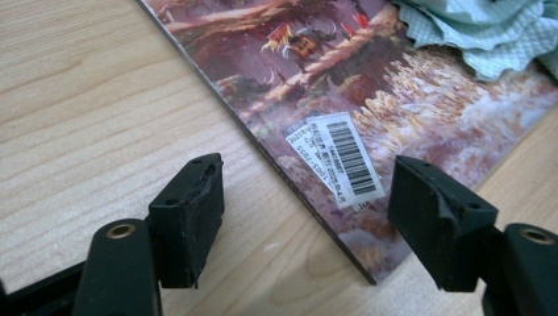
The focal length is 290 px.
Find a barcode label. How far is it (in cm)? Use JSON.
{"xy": [342, 161], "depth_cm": 11.3}
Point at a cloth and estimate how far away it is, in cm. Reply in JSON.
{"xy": [487, 33], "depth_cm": 14.6}
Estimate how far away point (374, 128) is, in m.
0.121
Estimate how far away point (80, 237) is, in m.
0.095
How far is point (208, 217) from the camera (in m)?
0.077
